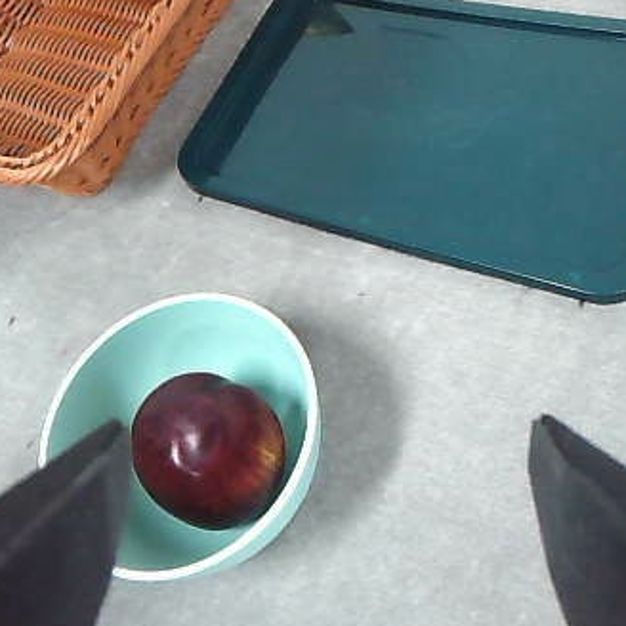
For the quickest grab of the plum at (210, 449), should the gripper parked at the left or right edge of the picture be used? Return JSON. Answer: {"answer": "left"}
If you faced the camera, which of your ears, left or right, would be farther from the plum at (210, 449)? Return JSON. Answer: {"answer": "left"}
